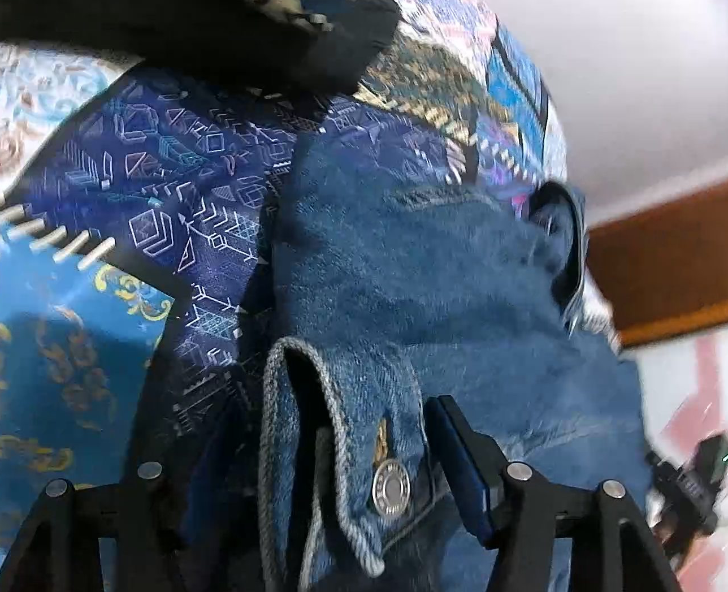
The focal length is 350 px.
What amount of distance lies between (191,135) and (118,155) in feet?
0.122

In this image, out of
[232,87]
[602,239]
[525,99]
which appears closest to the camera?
[232,87]

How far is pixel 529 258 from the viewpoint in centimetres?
19.0

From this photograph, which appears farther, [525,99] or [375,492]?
[525,99]

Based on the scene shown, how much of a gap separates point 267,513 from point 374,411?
3.8cm

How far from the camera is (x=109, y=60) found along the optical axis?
99mm

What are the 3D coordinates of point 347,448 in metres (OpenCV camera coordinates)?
(-0.003, 0.034, 0.072)

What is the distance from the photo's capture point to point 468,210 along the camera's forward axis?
0.549 ft

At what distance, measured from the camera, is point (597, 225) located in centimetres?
186.6

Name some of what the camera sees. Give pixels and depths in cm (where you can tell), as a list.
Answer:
- patchwork bedspread [26, 345]
- metal button [390, 489]: 7.8 cm

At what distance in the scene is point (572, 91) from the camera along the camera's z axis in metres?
1.154

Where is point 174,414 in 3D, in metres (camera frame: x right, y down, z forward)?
(-0.063, 0.039, 0.099)

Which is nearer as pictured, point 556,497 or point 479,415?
point 556,497

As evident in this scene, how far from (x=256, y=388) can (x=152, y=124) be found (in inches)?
4.59

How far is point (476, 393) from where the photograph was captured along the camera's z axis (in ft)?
0.413

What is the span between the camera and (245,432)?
4.11 inches

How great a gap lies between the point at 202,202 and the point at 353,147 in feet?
0.341

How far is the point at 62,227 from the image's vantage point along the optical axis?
7.7cm
